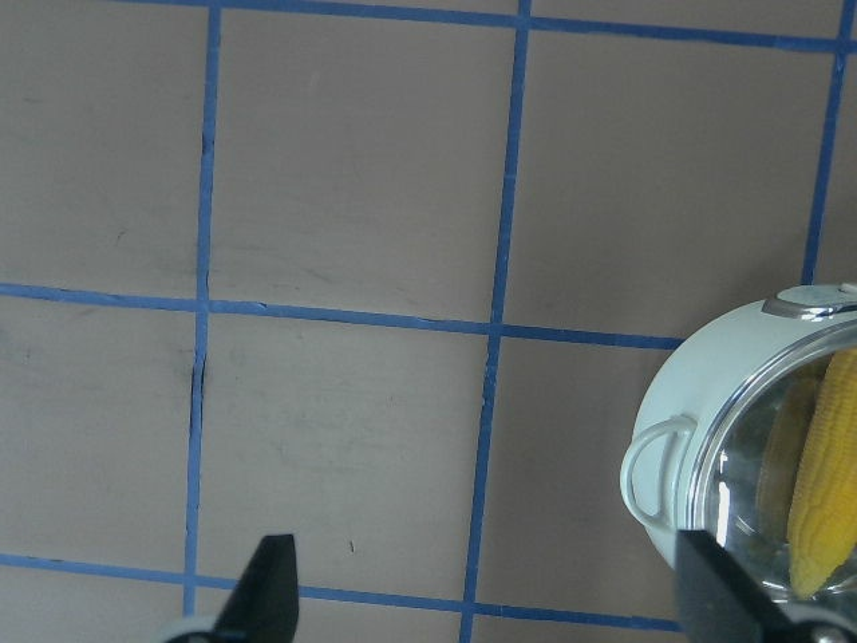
How far is the corn at (822, 516) displaced sideways from the gripper fingers? Answer: 9.9 inches right, roughly.
What is the distance between the camera and the lid? Answer: Around 18.7 inches.
What is the remaining forward travel for the fingers to reach the corn at (822, 516)? Answer: 9.8 inches ahead.
left/right distance from the fingertips to the lid Answer: Estimate: 9.8 inches right.
